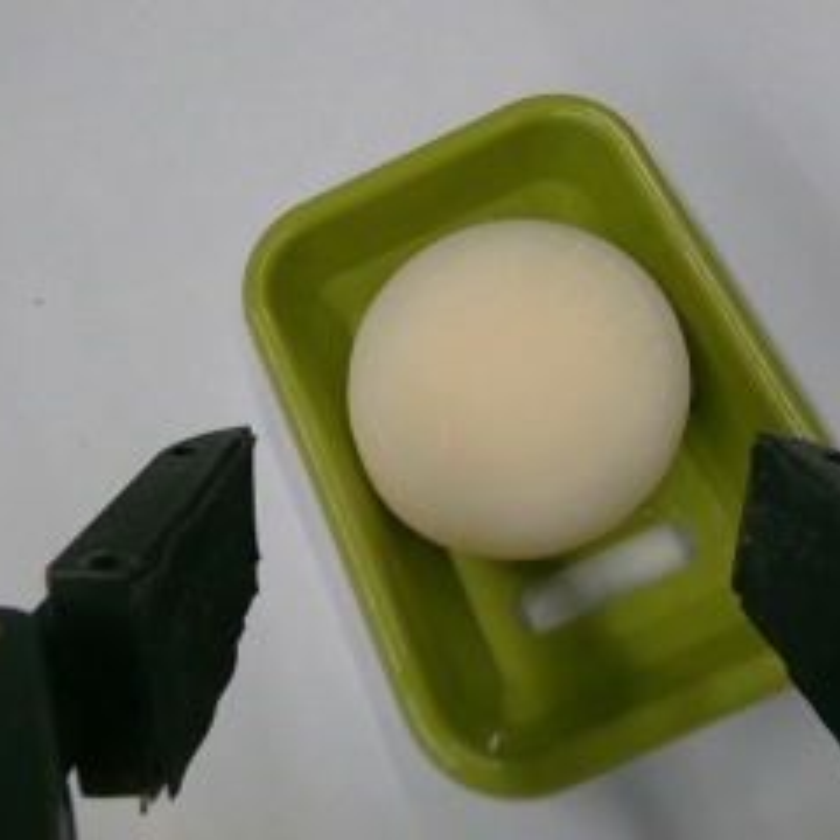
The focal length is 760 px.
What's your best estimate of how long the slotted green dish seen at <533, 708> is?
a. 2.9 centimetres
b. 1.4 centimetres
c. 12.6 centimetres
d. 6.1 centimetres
c

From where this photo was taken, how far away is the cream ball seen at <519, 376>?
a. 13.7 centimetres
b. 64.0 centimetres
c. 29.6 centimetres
a

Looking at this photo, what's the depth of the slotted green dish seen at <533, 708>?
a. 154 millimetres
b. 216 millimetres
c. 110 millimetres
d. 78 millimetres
a

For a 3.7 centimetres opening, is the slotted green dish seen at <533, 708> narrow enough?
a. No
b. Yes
a

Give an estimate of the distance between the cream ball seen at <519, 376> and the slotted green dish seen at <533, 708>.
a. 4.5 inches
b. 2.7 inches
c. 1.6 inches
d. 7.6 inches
b

